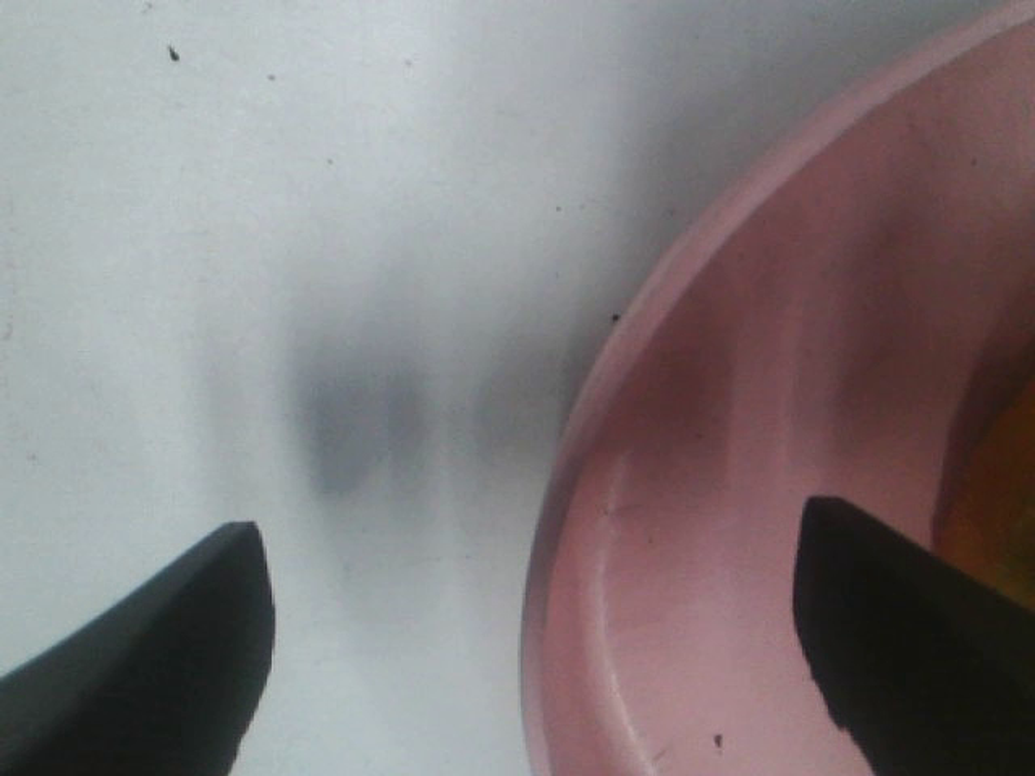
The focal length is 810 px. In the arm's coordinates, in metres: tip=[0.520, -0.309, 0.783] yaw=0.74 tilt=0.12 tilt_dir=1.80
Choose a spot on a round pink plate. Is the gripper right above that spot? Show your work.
Round pink plate: pixel (570, 438)
Spot straight below the gripper: (511, 522)
Gap right in the image: about 0.009 m
Gap up in the image: about 0.015 m
Image right, in the arm's axes = (cos(yaw), sin(yaw)) = (cos(0.74), sin(0.74)) = (0.738, 0.674)
Image up, in the arm's axes = (-sin(yaw), cos(yaw)) = (-0.674, 0.738)
Move = gap right * image right + gap up * image up = 0.009 * (0.738, 0.674) + 0.015 * (-0.674, 0.738) = (-0.003, 0.017) m
New position = tip + move = (0.520, -0.309) + (-0.003, 0.017) = (0.517, -0.292) m
Distance to move = sqrt((-0.003)^2 + 0.017^2) = 0.017 m
Lined up (within 0.02 m)? 0.017 < 0.02, so yes
